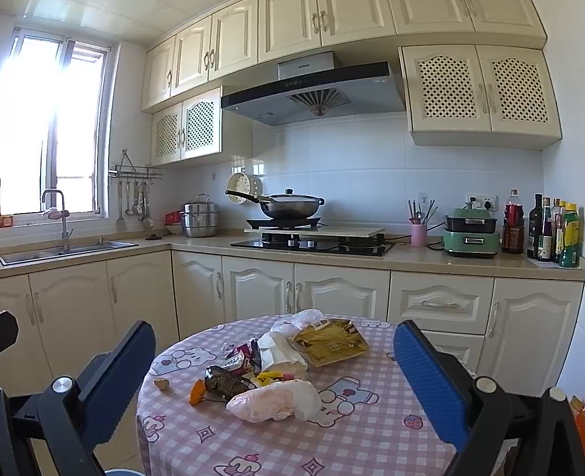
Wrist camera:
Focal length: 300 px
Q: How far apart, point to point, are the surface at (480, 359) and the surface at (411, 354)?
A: 113.8 centimeters
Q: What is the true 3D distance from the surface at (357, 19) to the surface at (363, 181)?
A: 91.4 centimeters
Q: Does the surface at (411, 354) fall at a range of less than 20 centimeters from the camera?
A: Yes
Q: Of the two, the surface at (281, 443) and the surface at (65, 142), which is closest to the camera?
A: The surface at (281, 443)
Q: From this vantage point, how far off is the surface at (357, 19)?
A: 112.9 centimeters
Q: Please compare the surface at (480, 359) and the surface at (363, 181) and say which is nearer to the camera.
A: The surface at (480, 359)
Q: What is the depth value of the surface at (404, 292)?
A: 104.9 centimeters
